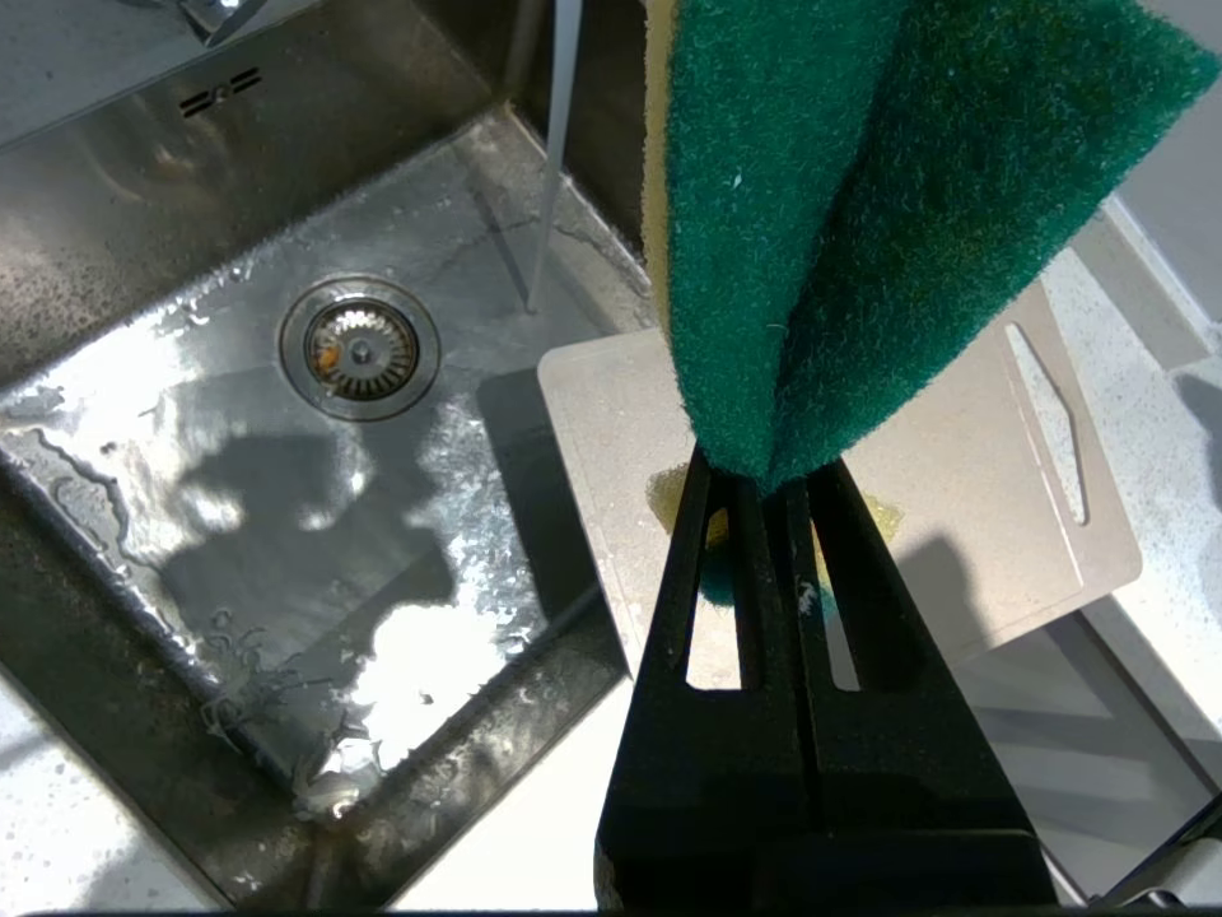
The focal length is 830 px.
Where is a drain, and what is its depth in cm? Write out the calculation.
Pixel: (358, 329)
Endpoints: (281, 348), (438, 348)
Size in the image = 438 − 281 = 157 px
Actual size ≈ 11.2 cm
Distance = focal length × actual size / size in the image = 830 × 11.2 / 157 = 59.2 cm
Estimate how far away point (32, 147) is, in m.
0.40
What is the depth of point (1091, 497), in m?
0.57
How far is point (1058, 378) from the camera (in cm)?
56.2
